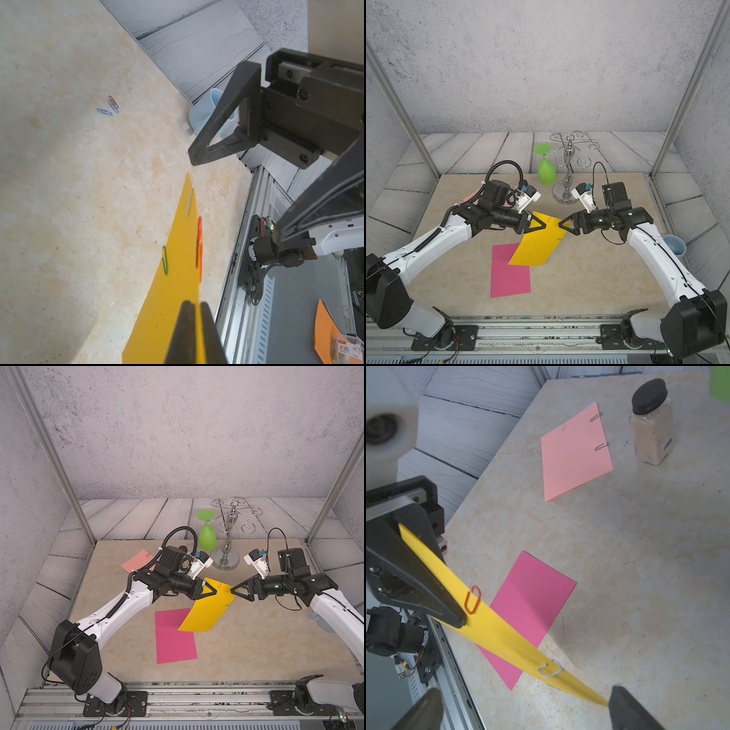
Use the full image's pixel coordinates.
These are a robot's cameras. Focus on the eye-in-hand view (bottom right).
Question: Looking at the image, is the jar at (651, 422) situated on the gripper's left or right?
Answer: right

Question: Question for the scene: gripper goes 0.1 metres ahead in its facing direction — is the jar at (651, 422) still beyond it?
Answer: yes

